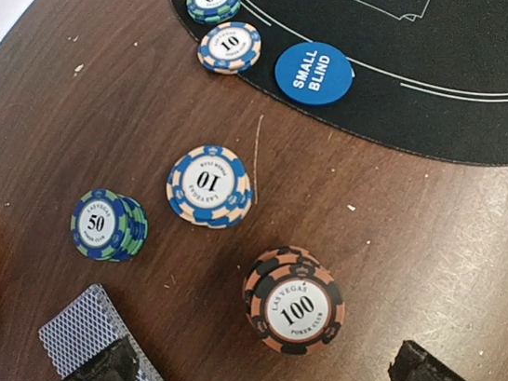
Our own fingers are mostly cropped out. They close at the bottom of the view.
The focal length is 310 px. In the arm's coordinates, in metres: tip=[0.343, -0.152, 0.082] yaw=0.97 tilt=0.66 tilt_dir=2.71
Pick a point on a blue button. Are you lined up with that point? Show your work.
Blue button: at (314, 74)
Spot straight below the gripper: (274, 342)
Gap right in the image ≈ 0.023 m
Gap up in the image ≈ 0.148 m
Image right, in the arm's axes = (cos(yaw), sin(yaw)) = (cos(0.97), sin(0.97)) = (0.565, 0.825)
Image up, in the arm's axes = (-sin(yaw), cos(yaw)) = (-0.825, 0.565)
Move = gap right · image right + gap up · image up = 0.023 · (0.565, 0.825) + 0.148 · (-0.825, 0.565) = (-0.109, 0.103) m
New position = tip + move = (0.343, -0.152) + (-0.109, 0.103) = (0.234, -0.049) m
Length of the move = √((-0.109)² + 0.103²) = 0.150 m
Lined up (within 0.02 m)? 0.150 ≥ 0.02, so no
